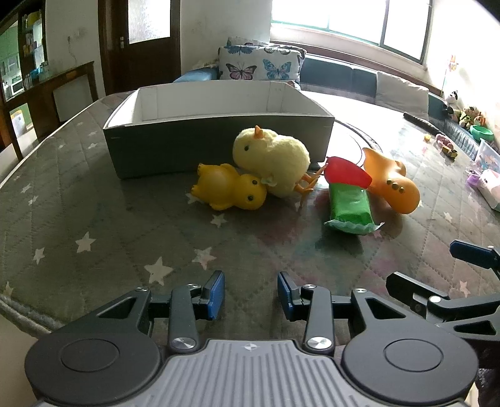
**Question:** The green packet is how far from the camera?
[A] 20.6 cm
[B] 36.7 cm
**Answer:** [A] 20.6 cm

**Question:** Which one is closer up, the yellow rubber chick @ column 230, row 190 or the grey cardboard box?
[A] the grey cardboard box
[B] the yellow rubber chick
**Answer:** [B] the yellow rubber chick

**Question:** Measure the fluffy plush chick @ column 272, row 159 for me, longest side.
[A] 17.8 cm
[B] 8.6 cm
**Answer:** [B] 8.6 cm

**Question:** Seen from the camera, which is farther off, the butterfly cushion or the orange rubber duck?
[A] the butterfly cushion
[B] the orange rubber duck
**Answer:** [A] the butterfly cushion

**Question:** Quick check: how far is the desk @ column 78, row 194 from the green packet @ column 350, row 206?
[A] 31.3 cm
[B] 15.3 cm
[C] 3.6 cm
[D] 7.5 cm
**Answer:** [A] 31.3 cm

**Question:** nearer the camera? the fluffy plush chick @ column 272, row 159 or the desk
[A] the desk
[B] the fluffy plush chick
**Answer:** [B] the fluffy plush chick

